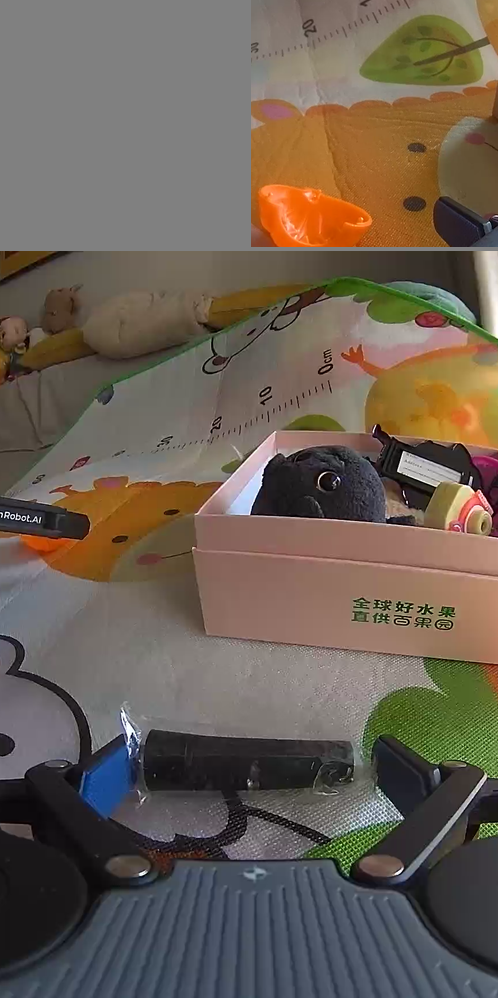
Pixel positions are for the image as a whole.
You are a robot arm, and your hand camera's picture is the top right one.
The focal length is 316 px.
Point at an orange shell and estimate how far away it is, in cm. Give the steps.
Position in the image: (315, 222)
Endpoints: (257, 202), (357, 243)
Span in the image = √((357 − 257)² + (243 − 202)²) = 108 px
Physical span ≈ 5.7 cm
Depth = focal length × physical span / span in the image = 316 × 5.7 / 108 = 16.7 cm
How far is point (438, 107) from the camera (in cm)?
29.4
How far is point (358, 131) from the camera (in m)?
0.269
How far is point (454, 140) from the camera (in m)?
0.248
